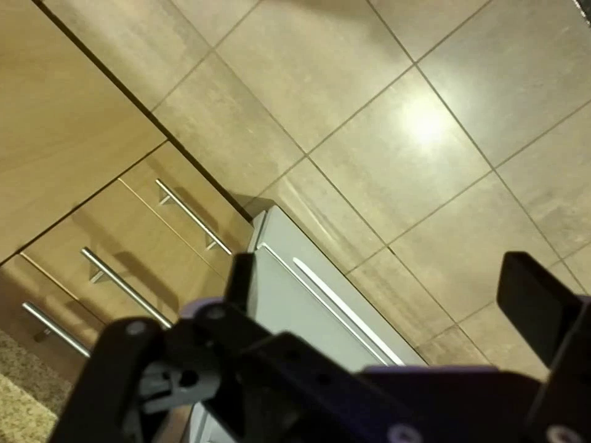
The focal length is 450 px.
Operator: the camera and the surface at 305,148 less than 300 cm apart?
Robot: yep
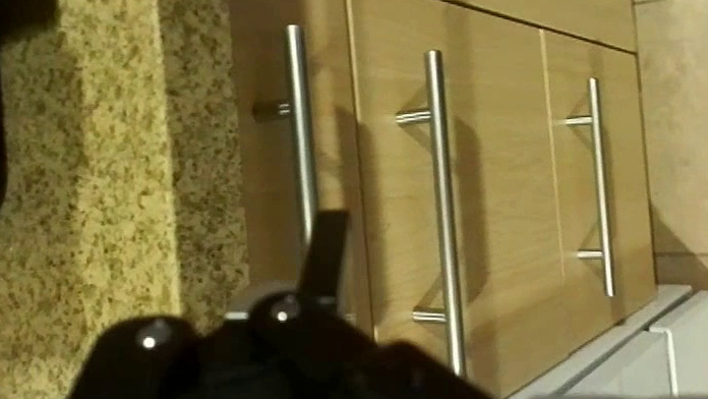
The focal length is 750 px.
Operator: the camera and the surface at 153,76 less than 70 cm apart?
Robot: yep
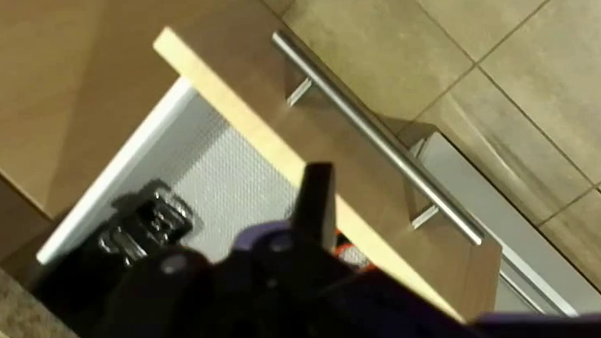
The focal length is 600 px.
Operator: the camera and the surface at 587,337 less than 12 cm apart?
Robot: yep
